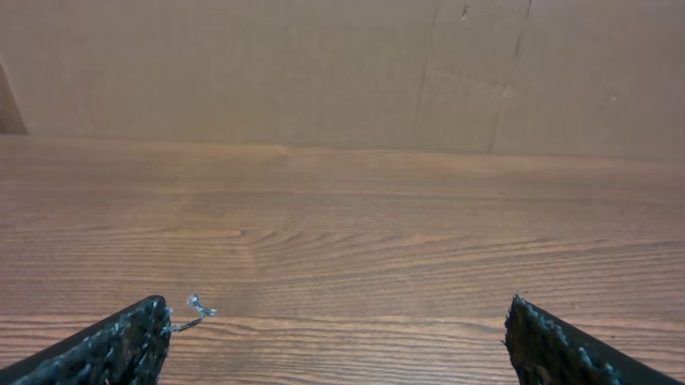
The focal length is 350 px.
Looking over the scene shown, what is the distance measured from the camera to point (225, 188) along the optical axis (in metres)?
0.476

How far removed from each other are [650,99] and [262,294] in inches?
28.60

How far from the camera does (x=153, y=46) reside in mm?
539

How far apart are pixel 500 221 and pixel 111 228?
46.5 cm

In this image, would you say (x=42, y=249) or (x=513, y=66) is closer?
(x=42, y=249)

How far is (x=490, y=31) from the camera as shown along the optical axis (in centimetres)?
54.5

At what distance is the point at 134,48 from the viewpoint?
1.770 feet

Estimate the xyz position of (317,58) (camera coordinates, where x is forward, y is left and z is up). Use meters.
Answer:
(0.556, 0.042, 0.216)

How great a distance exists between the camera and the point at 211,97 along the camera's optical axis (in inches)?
22.77

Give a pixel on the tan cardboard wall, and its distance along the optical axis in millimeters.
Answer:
(269,64), 558 millimeters

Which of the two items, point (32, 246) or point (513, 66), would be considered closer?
point (32, 246)

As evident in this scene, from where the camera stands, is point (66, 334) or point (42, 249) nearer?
point (66, 334)

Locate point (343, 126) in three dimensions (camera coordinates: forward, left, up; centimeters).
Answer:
(61.0, 0.1, 11.6)

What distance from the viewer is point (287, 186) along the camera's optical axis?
0.492 m

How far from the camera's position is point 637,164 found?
63.7cm

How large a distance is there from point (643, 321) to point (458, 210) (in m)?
0.214

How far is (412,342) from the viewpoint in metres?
0.283

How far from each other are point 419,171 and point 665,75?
1.510 ft
